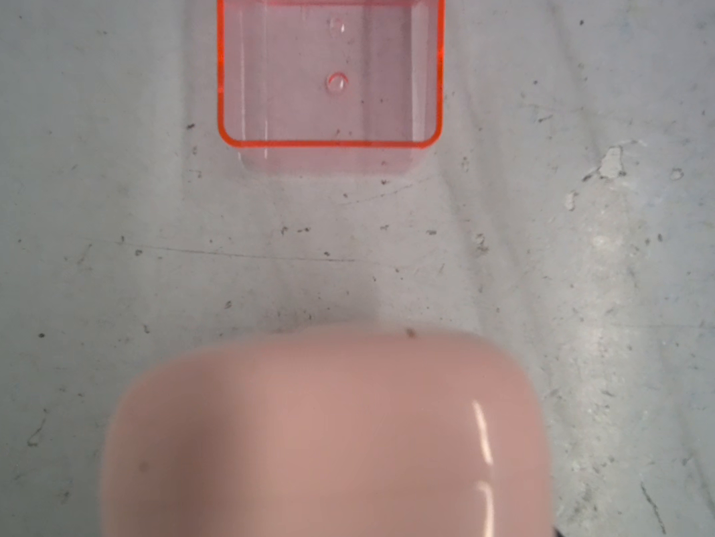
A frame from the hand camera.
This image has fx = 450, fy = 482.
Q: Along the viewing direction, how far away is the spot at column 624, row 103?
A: 128 mm
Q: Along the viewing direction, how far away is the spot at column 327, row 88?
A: 127 mm
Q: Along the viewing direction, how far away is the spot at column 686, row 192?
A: 126 mm
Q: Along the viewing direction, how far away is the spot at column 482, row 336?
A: 122 mm
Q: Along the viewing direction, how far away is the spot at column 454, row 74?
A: 128 mm
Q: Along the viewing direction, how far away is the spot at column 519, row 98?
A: 127 mm
